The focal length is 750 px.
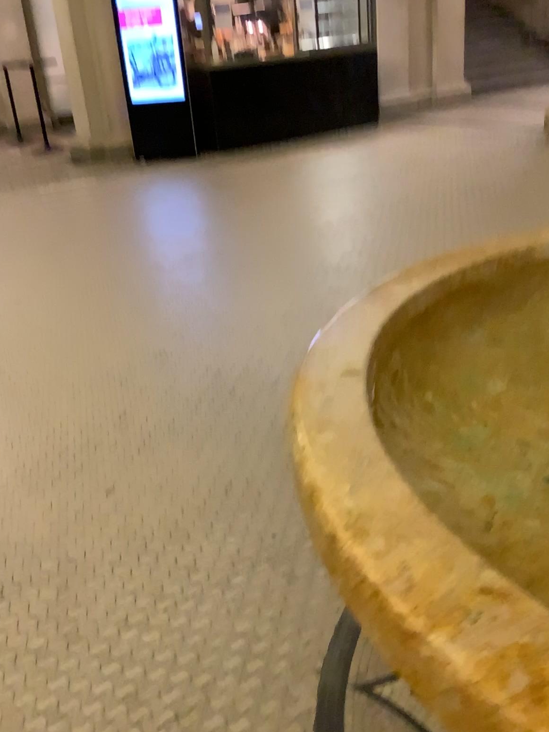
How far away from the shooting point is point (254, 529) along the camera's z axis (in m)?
2.21

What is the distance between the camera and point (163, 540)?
220cm

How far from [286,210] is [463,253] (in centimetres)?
328

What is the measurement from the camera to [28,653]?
1.84 meters

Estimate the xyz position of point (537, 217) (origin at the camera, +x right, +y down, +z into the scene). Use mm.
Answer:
(1574, -884, 4469)

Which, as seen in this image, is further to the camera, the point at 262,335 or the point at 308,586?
the point at 262,335

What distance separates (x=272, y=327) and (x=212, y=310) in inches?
16.2

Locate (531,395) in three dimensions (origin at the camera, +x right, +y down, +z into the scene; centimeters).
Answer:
(48, 5, 140)

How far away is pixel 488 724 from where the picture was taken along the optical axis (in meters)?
0.69

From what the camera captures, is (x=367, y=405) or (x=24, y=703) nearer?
(x=367, y=405)

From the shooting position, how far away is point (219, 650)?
181cm

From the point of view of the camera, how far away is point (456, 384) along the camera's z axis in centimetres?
147

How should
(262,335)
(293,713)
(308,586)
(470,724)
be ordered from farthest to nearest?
1. (262,335)
2. (308,586)
3. (293,713)
4. (470,724)

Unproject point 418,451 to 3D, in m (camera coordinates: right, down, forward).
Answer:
(0.24, 0.15, 1.28)

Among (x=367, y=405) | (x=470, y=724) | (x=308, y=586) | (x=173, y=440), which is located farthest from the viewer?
(x=173, y=440)

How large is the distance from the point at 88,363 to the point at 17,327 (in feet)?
2.29

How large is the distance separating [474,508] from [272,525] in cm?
111

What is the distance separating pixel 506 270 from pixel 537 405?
0.60m

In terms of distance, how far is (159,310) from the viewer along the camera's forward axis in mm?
3869

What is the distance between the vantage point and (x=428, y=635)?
2.47 feet

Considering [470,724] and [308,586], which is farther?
[308,586]

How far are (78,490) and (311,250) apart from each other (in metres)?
2.36

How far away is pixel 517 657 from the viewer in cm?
72
